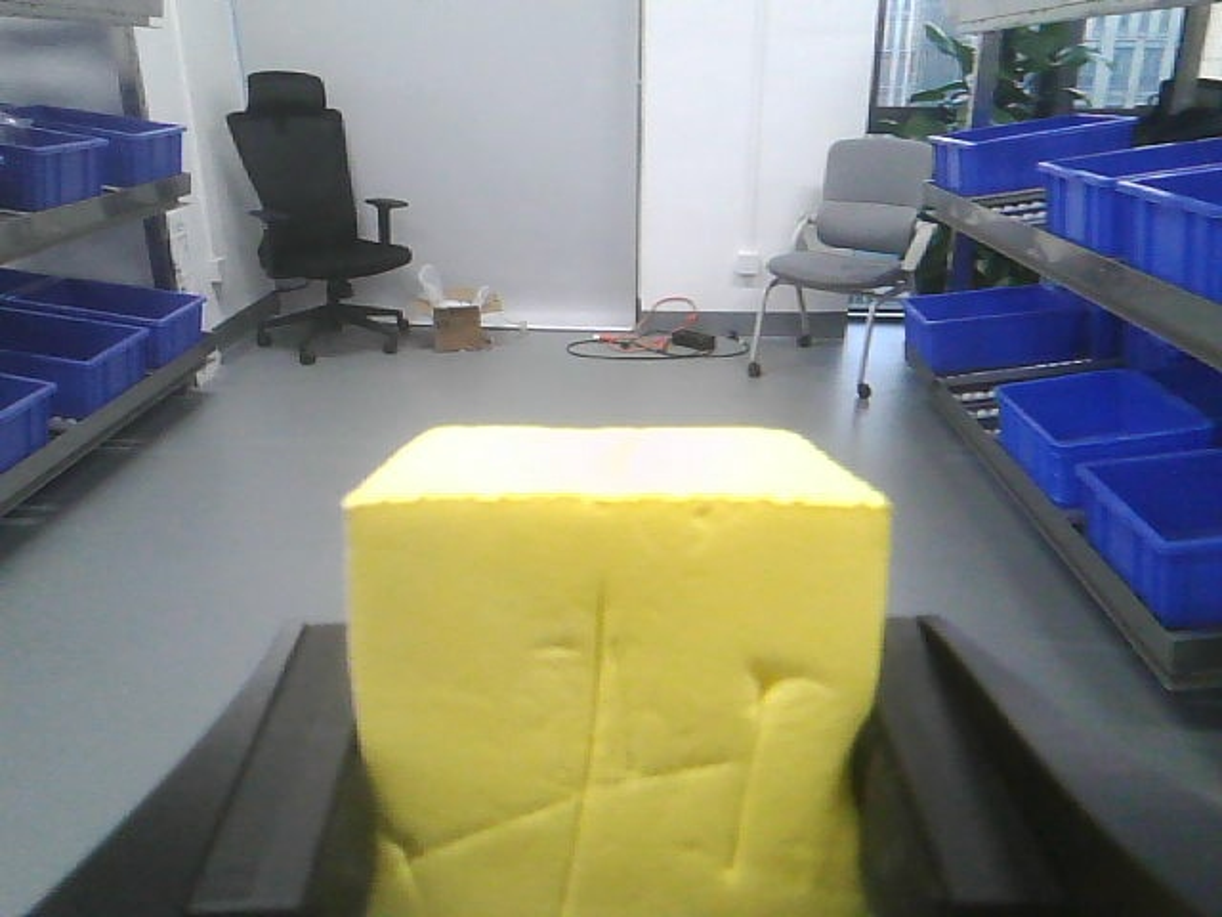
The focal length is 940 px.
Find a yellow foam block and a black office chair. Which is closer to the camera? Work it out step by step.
Yellow foam block: pixel (621, 633), depth ≈ 8.2 cm
Black office chair: pixel (316, 201), depth ≈ 379.8 cm
Compare the depths: 8.2 < 379.8
Answer: yellow foam block
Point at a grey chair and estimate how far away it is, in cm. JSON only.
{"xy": [841, 218], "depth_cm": 365.0}
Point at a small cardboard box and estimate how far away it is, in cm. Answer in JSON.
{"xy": [455, 325], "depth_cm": 382.0}
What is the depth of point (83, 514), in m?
2.48
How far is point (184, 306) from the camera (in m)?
3.03
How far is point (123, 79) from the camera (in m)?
3.01
